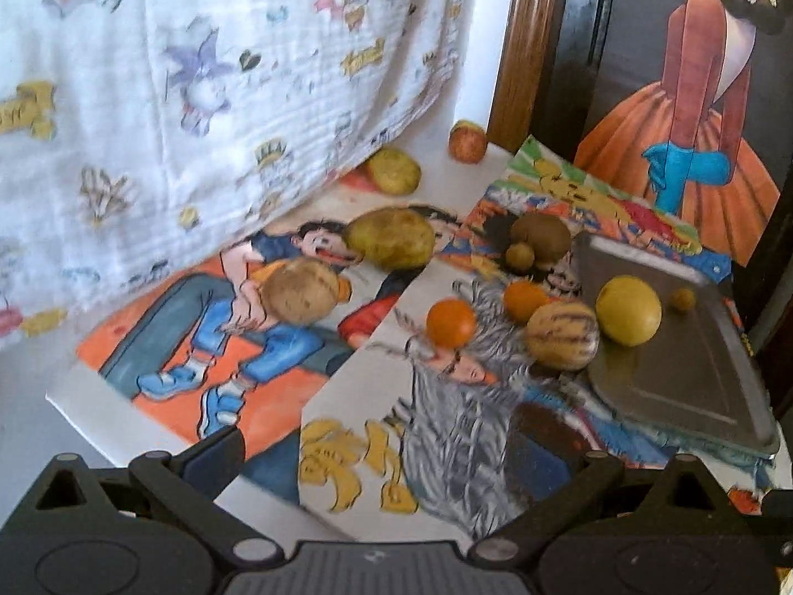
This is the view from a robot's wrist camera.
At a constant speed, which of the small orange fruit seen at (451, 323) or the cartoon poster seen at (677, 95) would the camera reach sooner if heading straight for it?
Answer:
the small orange fruit
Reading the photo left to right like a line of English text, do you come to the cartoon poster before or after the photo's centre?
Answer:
after
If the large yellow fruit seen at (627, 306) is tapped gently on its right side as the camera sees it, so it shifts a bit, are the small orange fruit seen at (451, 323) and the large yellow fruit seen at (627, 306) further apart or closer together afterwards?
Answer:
closer together
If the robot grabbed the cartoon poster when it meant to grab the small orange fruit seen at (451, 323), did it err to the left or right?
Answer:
right
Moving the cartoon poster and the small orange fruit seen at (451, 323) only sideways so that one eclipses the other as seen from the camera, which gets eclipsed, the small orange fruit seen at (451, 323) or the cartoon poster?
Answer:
the cartoon poster
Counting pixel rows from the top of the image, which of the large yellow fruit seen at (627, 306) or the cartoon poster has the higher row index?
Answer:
the large yellow fruit
